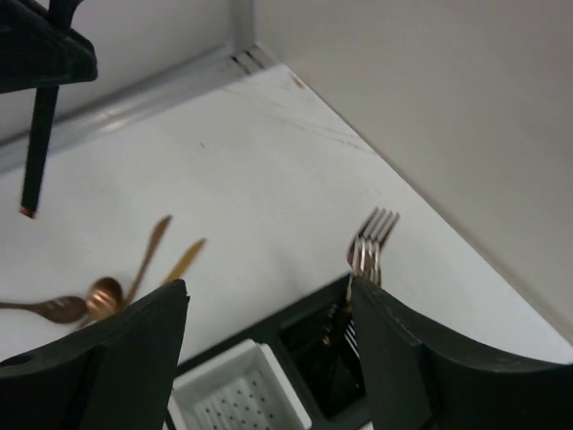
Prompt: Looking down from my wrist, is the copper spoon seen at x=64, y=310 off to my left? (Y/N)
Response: Y

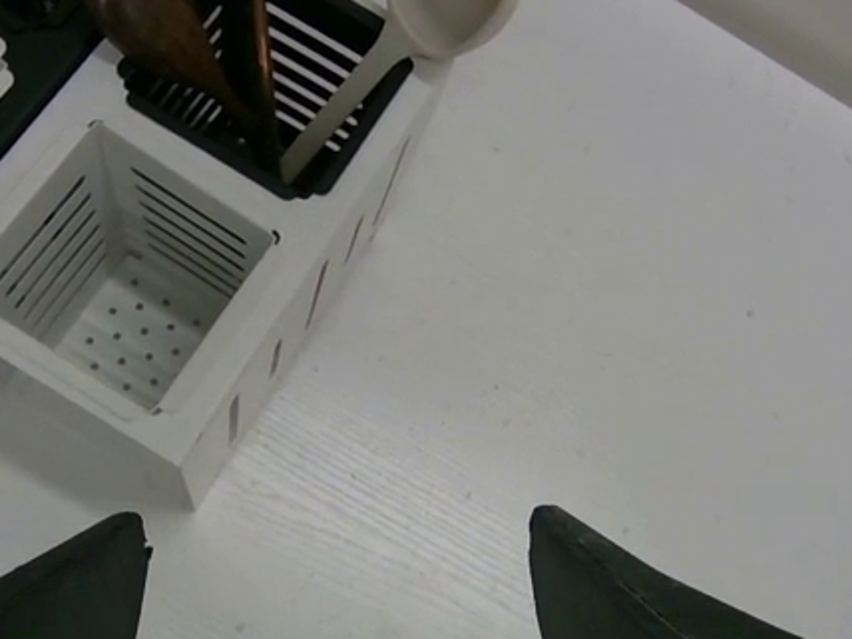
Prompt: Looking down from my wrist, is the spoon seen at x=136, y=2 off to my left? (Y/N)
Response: Y

